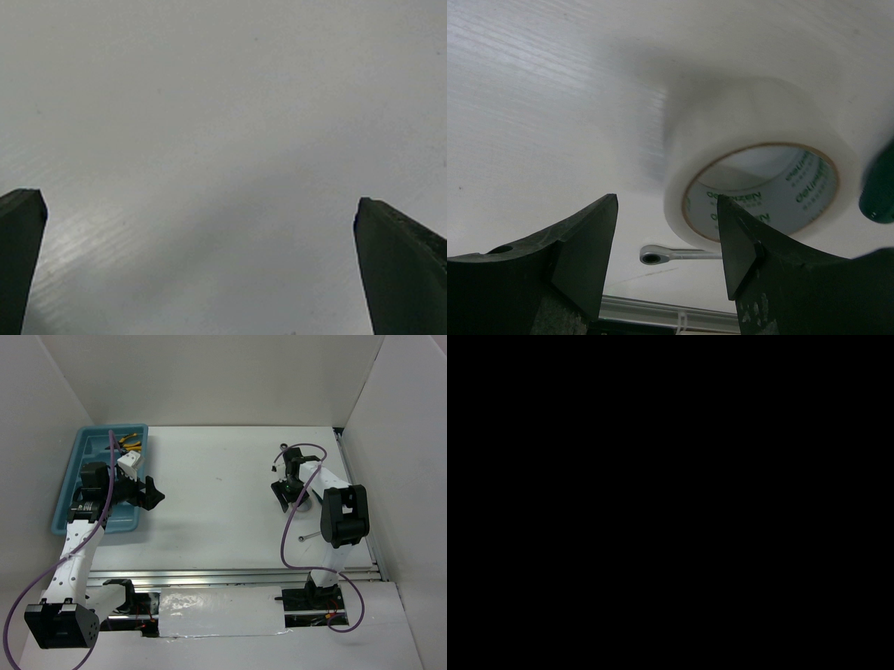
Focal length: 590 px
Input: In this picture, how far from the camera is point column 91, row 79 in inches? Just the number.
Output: 14.9
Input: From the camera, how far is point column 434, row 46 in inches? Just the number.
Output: 17.0
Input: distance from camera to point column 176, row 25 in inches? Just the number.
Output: 15.6
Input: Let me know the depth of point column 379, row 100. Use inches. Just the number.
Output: 16.4
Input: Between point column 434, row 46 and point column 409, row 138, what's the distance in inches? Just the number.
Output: 3.0
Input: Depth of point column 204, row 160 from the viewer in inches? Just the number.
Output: 15.1
